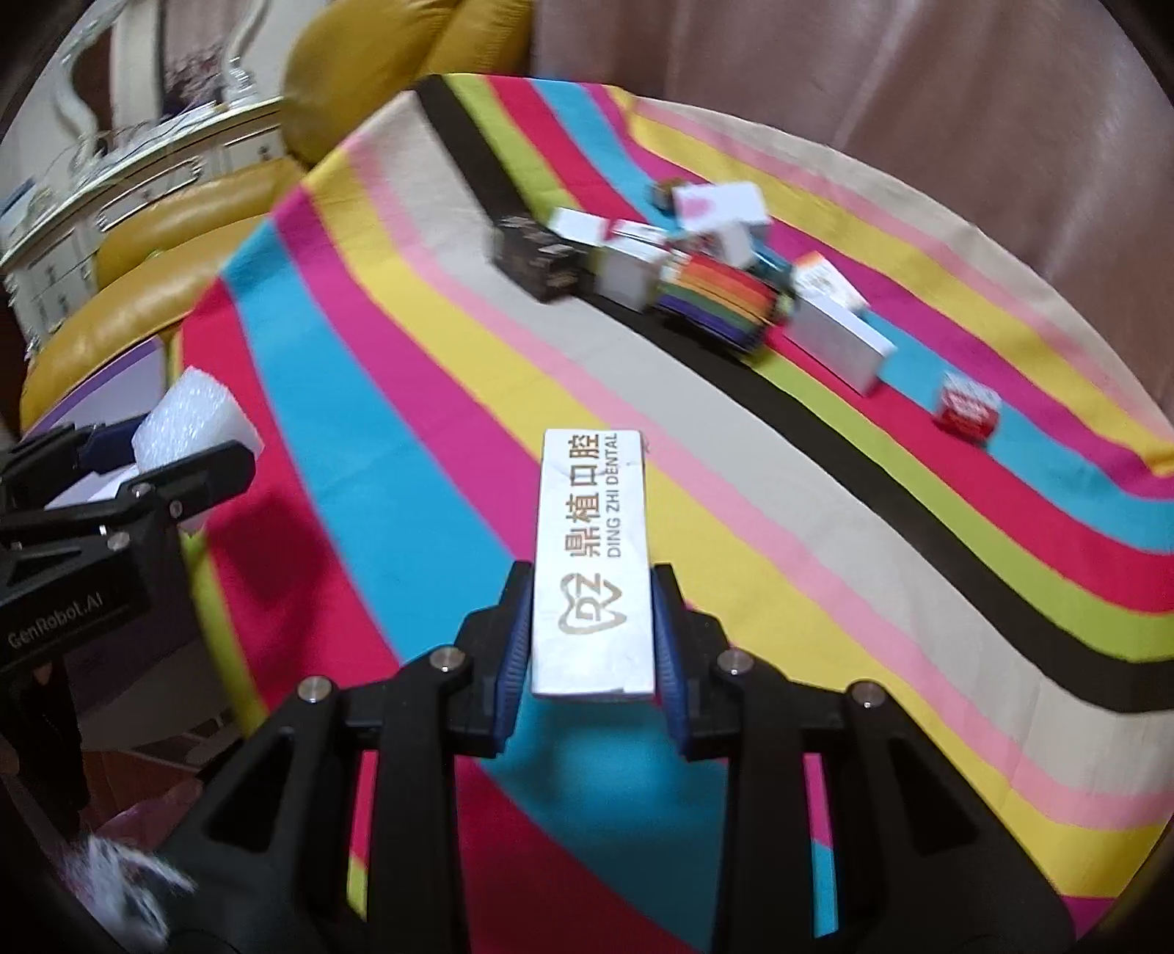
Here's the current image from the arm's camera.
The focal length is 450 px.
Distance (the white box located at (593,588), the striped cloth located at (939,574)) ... 22.3 cm.
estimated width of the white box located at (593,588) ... 2.9 cm.
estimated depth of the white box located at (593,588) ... 11.2 cm.
